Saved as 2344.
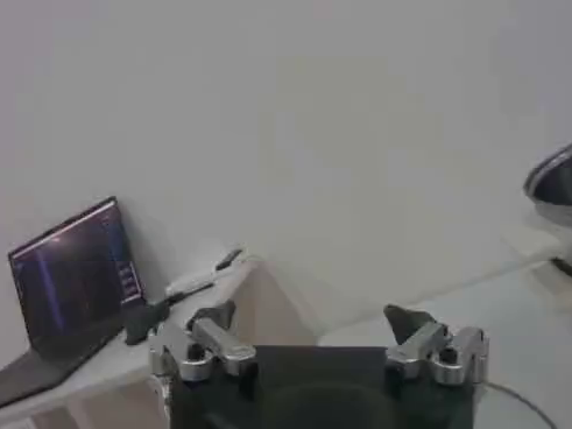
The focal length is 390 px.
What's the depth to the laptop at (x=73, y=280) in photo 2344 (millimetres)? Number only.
887

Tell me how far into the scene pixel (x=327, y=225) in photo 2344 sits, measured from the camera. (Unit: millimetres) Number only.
768

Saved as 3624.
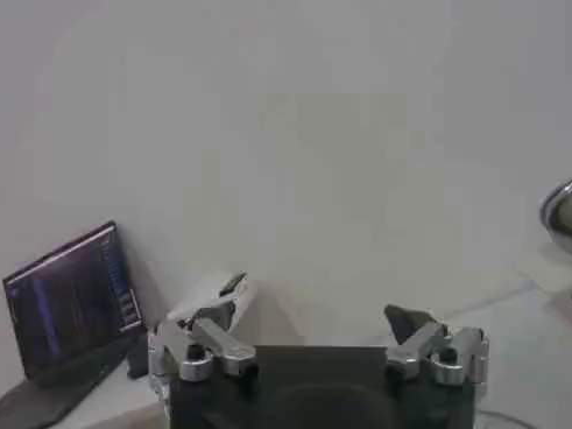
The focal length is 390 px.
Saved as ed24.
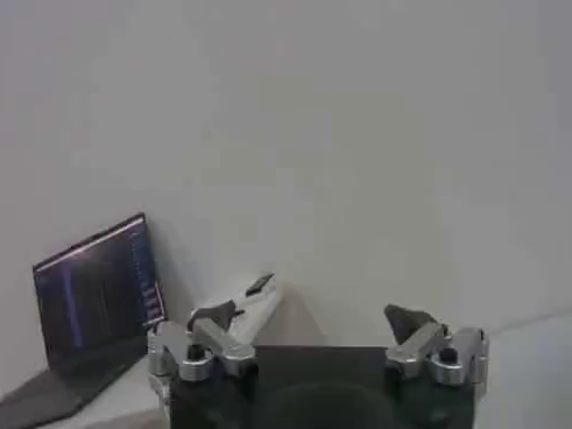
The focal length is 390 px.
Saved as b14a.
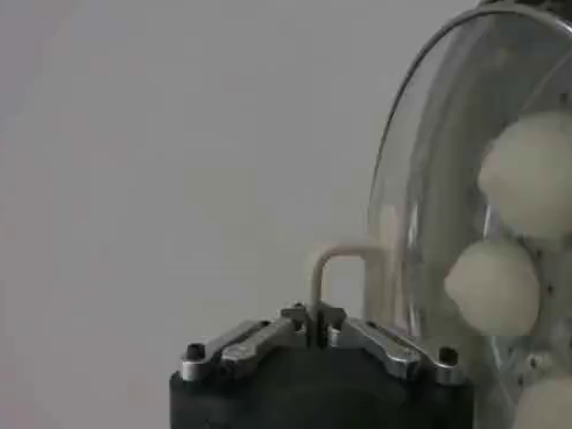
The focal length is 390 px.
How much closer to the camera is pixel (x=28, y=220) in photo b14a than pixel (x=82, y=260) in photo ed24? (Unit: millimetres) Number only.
367

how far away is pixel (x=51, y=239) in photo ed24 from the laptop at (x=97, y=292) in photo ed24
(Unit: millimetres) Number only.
195

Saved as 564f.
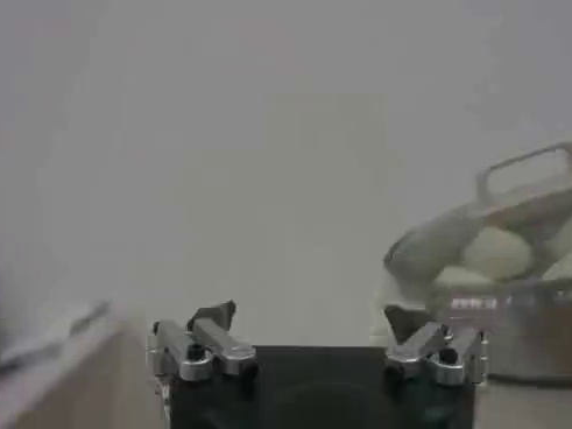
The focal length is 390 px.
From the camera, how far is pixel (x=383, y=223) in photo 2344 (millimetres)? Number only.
739

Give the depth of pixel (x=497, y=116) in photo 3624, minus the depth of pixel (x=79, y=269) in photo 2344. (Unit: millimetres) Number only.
-249

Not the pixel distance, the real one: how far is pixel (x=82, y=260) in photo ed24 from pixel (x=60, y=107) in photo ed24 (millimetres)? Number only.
340

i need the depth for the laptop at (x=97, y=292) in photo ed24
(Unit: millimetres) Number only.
853

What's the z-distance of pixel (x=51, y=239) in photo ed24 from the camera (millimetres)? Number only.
926

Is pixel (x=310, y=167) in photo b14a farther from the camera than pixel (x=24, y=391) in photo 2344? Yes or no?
no

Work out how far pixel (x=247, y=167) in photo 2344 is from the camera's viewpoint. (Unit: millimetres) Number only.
778

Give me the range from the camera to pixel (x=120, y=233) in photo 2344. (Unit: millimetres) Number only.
850

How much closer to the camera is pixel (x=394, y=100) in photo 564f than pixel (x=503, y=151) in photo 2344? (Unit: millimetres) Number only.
109

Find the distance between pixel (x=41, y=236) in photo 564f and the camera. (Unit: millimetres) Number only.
632

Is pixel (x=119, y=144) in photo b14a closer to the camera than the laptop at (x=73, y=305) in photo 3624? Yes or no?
yes

